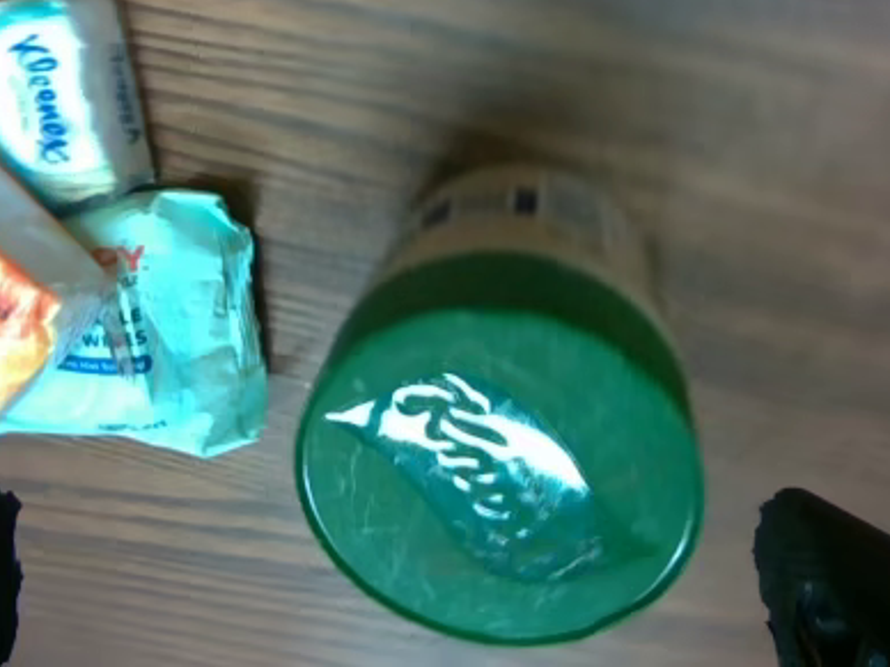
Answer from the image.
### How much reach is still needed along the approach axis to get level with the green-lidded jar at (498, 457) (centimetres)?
1.3

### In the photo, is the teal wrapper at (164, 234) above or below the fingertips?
above

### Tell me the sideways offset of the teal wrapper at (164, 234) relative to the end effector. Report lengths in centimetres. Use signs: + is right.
-5.9

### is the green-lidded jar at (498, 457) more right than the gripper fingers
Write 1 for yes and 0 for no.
1

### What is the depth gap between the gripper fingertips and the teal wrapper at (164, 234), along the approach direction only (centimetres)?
9.5

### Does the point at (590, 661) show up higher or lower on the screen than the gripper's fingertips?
lower

